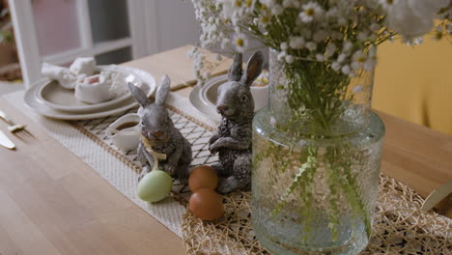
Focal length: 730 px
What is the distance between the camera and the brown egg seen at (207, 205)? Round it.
108 centimetres
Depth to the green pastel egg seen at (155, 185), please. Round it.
112 centimetres
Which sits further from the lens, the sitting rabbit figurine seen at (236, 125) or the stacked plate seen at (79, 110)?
the stacked plate
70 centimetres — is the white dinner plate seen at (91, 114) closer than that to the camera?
no
